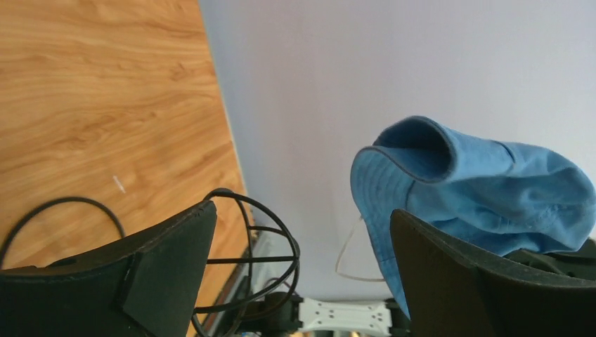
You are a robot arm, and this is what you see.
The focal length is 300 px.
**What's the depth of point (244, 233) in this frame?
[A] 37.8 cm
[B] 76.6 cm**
[B] 76.6 cm

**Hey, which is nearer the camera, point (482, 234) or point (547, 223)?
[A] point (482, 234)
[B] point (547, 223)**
[B] point (547, 223)

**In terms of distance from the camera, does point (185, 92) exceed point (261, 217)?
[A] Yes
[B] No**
[B] No

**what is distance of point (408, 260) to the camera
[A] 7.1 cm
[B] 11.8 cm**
[B] 11.8 cm

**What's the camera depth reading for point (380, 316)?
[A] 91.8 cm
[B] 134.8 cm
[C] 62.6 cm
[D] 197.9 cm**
[C] 62.6 cm

